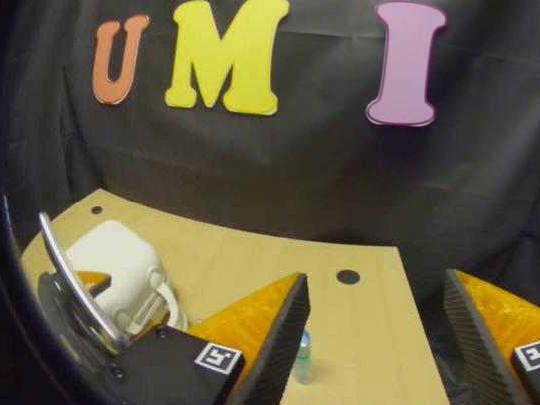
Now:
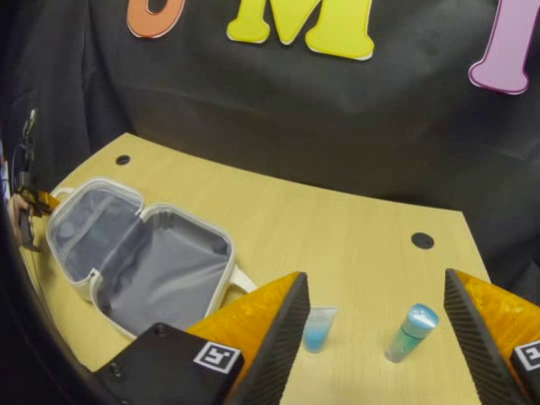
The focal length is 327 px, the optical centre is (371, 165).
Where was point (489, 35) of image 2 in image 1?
[382, 72]
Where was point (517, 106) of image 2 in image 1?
[432, 136]
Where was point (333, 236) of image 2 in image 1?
[265, 277]
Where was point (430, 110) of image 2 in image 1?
[343, 152]
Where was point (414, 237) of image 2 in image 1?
[340, 275]
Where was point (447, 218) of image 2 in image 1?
[376, 255]
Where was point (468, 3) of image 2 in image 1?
[359, 45]
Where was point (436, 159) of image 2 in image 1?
[360, 198]
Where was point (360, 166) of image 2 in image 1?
[290, 211]
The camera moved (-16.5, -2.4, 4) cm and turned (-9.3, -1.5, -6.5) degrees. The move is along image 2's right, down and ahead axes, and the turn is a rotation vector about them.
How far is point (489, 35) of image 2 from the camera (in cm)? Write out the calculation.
In image 1: (382, 72)
Lens distortion: too large to triangulate
Depth ≈ 61.7 cm
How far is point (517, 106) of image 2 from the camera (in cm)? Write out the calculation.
In image 1: (432, 136)
Lens distortion: too large to triangulate
Depth ≈ 70.8 cm
